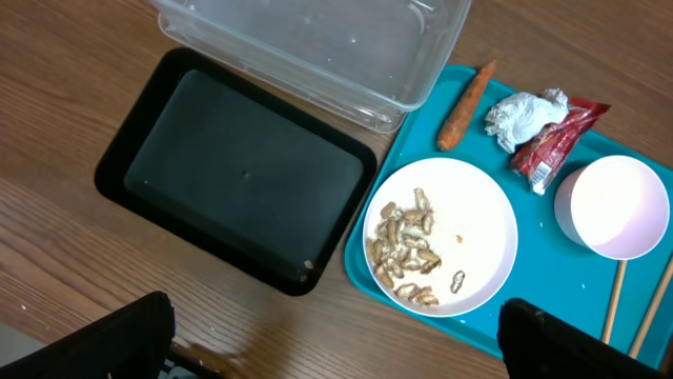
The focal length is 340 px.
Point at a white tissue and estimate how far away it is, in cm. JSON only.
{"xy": [517, 117], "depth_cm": 39.9}
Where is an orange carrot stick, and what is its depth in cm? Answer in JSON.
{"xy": [454, 127], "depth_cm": 40.2}
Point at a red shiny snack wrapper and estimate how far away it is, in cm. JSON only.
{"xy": [538, 161], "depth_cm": 40.7}
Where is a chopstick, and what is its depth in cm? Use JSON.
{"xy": [646, 320], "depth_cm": 43.0}
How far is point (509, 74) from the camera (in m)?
0.44
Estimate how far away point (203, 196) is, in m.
0.41
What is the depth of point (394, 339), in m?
0.41
